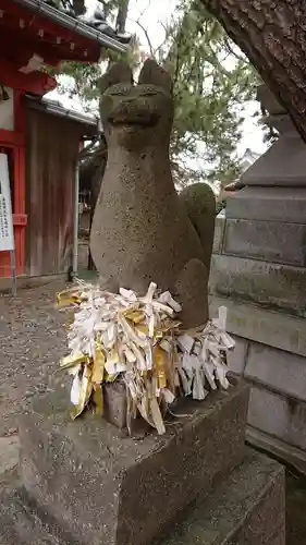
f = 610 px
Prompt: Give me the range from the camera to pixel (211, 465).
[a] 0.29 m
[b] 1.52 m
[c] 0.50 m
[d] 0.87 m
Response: b

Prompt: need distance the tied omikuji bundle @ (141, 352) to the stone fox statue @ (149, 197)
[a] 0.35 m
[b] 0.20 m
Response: a

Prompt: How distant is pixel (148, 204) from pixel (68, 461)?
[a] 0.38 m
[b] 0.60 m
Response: b

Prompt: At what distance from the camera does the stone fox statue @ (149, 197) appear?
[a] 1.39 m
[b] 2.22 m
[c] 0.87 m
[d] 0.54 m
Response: a

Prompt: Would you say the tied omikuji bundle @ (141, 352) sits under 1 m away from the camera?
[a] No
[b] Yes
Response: a

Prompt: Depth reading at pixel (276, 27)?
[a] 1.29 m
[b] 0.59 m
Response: a

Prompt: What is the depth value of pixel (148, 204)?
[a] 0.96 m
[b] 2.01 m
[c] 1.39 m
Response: c

